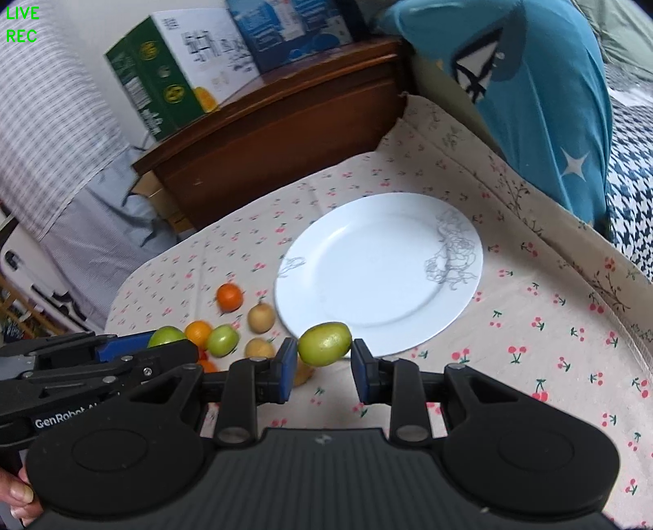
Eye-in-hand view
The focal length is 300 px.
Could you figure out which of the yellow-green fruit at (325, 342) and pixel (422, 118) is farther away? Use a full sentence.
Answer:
In this photo, of the yellow-green fruit at (325, 342) and pixel (422, 118), the more distant one is pixel (422, 118).
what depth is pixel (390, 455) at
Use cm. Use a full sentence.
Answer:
In camera coordinates, pixel (390, 455) has a depth of 5.0cm.
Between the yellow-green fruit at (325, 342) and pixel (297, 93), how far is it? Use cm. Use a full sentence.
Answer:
The direct distance between pixel (297, 93) and the yellow-green fruit at (325, 342) works out to 38.7cm.
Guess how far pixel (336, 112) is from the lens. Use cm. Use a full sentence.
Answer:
The depth of pixel (336, 112) is 41.5cm.
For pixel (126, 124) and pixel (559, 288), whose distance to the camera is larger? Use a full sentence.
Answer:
Between pixel (559, 288) and pixel (126, 124), the one that lies farther from the camera is pixel (126, 124).
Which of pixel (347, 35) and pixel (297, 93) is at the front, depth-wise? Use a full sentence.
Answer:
Comparing pixel (347, 35) with pixel (297, 93), the nearer to the camera is pixel (297, 93).
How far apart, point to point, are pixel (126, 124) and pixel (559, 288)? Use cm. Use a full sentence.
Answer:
Going straight from pixel (126, 124) to pixel (559, 288) covers 108.3cm.
